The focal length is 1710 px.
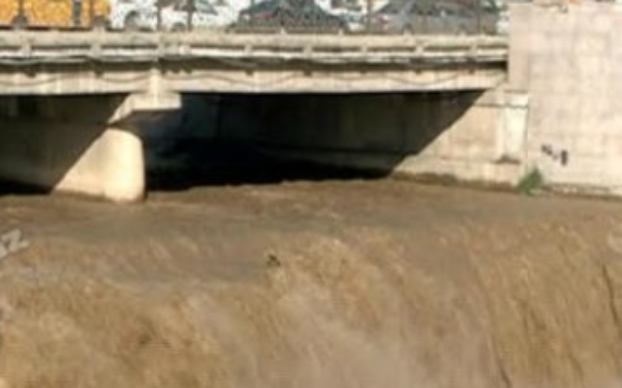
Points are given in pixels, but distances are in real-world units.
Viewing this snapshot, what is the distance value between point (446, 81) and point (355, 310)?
444 inches

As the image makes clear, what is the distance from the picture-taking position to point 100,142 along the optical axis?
31.5 m

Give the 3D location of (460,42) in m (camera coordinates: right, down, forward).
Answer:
(3.11, -3.14, 35.67)

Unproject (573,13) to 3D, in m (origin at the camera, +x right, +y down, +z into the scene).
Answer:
(5.48, -3.77, 35.71)

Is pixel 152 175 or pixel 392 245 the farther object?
pixel 152 175

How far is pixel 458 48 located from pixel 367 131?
11.3 feet

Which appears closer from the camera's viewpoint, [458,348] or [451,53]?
[458,348]

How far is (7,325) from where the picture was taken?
827 inches

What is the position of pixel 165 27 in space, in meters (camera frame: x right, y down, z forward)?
(-2.84, -3.25, 33.56)

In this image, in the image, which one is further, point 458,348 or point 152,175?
point 152,175

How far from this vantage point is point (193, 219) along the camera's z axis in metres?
29.6

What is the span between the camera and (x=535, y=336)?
27575 mm

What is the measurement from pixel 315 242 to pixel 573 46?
439 inches

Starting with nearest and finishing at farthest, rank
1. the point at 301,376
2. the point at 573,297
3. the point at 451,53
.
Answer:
the point at 301,376
the point at 573,297
the point at 451,53

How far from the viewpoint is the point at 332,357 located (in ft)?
79.6

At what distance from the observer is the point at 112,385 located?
2133cm

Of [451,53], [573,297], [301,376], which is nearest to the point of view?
[301,376]

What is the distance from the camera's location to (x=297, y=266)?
25.7 metres

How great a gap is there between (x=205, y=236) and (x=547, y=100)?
38.1 ft

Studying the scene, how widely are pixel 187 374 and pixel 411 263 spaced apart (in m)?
6.22

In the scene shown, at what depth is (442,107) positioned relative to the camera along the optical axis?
37488mm

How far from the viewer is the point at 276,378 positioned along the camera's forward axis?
23218 millimetres

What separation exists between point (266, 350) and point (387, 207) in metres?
9.69
